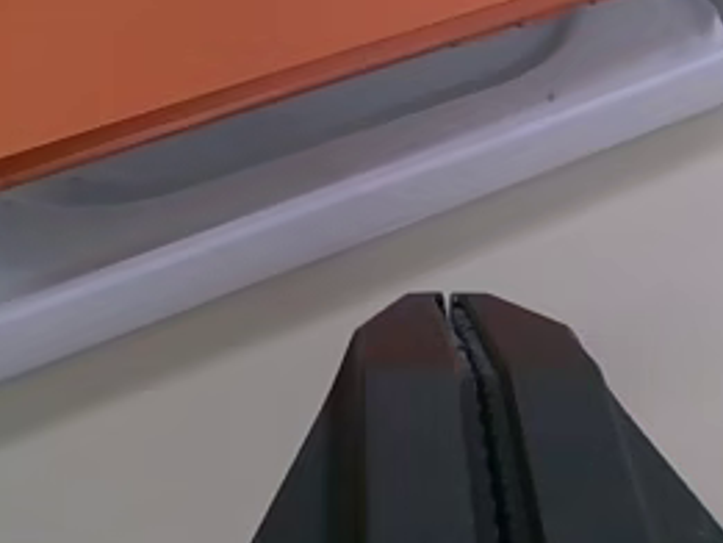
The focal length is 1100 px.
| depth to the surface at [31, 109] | 5.8 inches |
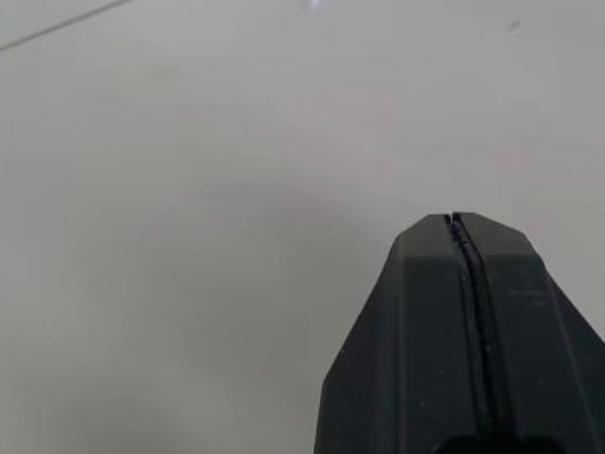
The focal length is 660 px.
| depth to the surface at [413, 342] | 2.6 inches |
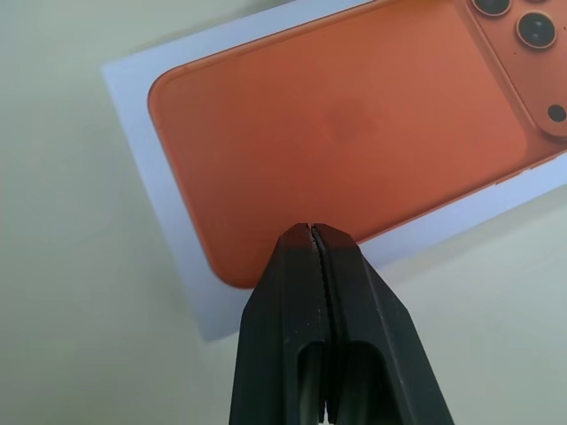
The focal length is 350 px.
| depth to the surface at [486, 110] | 4.6 inches |
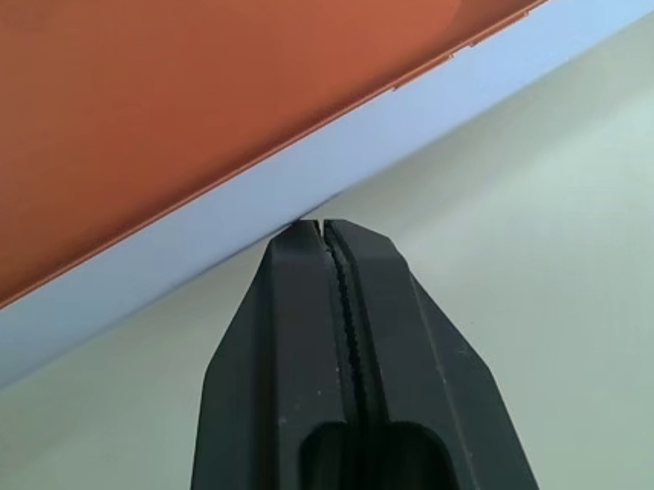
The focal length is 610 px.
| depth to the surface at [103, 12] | 3.4 inches |
